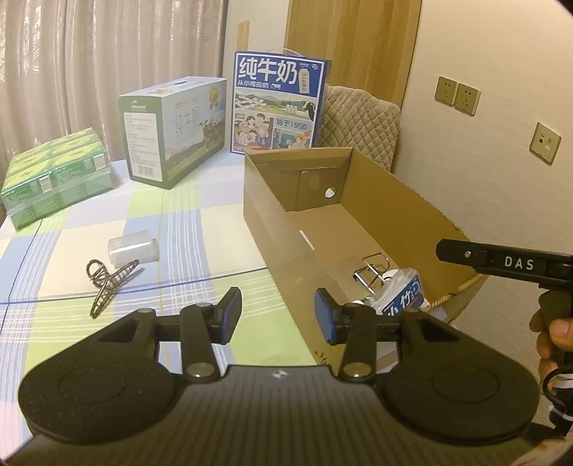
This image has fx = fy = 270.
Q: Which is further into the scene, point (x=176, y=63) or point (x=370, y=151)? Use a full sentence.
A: Of point (x=176, y=63) and point (x=370, y=151), the one farther from the camera is point (x=176, y=63).
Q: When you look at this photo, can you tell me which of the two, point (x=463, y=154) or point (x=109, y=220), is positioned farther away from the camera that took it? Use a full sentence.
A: Between point (x=463, y=154) and point (x=109, y=220), the greater distance from the camera belongs to point (x=463, y=154).
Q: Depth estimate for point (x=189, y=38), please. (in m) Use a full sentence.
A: Point (x=189, y=38) sits 1.077 metres from the camera.
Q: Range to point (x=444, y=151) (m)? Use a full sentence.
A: Measured from the camera, point (x=444, y=151) is 0.738 metres away.
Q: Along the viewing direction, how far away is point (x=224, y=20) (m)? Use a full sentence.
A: The camera sees point (x=224, y=20) at a depth of 1.040 metres.
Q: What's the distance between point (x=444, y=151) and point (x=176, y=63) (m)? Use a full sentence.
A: The distance of point (x=444, y=151) from point (x=176, y=63) is about 1.273 metres.
